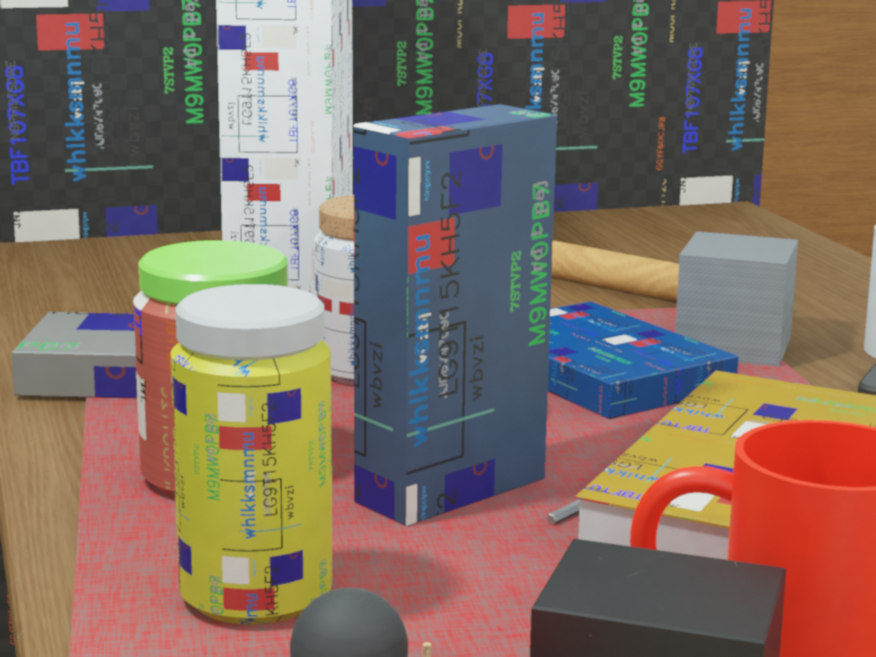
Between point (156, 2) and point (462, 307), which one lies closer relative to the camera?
point (462, 307)

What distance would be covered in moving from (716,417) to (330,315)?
0.777 ft

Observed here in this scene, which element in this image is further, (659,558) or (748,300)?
(748,300)

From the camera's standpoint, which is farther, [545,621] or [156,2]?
[156,2]

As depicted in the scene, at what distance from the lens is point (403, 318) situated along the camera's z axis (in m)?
0.742

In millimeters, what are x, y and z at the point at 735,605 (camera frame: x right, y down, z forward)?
(96, 89, 545)

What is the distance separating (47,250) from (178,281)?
20.74 inches

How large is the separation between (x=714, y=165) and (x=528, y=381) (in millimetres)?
680

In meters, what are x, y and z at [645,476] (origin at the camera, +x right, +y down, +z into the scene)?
(0.092, 0.066, 0.749)

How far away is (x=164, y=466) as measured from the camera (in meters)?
0.789

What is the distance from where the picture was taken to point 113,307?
1113 millimetres

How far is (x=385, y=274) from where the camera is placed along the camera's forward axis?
0.745 meters

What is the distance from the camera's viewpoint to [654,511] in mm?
630

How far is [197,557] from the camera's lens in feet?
2.187

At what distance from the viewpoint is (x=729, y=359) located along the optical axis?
949 millimetres

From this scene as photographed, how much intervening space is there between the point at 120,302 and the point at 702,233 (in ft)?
1.261

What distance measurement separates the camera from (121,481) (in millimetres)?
817
